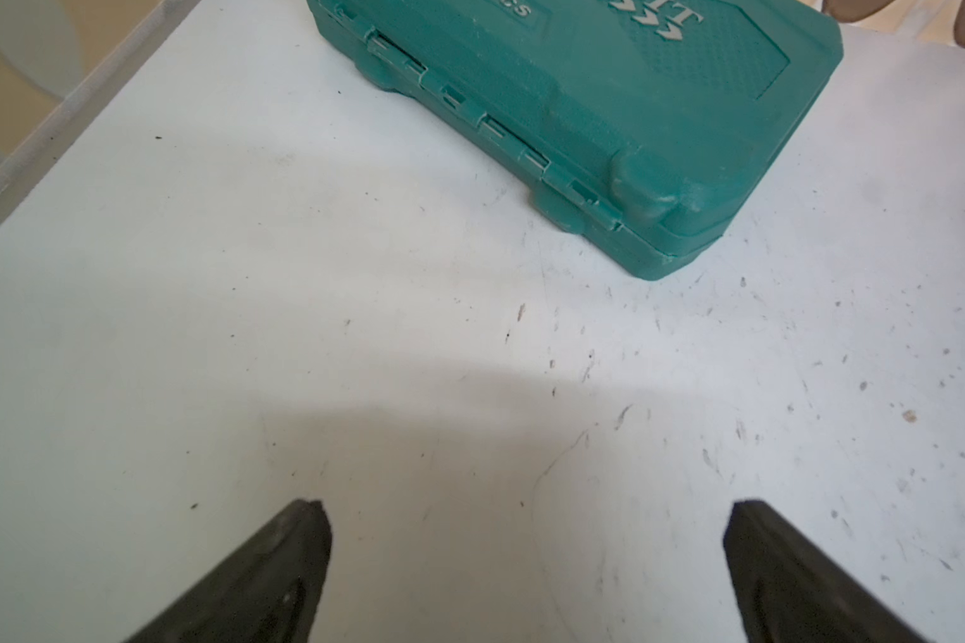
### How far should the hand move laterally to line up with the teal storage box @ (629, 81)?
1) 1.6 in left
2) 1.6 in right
2) 1.6 in right

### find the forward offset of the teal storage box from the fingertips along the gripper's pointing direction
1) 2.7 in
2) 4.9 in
2) 4.9 in

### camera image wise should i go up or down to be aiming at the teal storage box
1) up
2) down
1) up

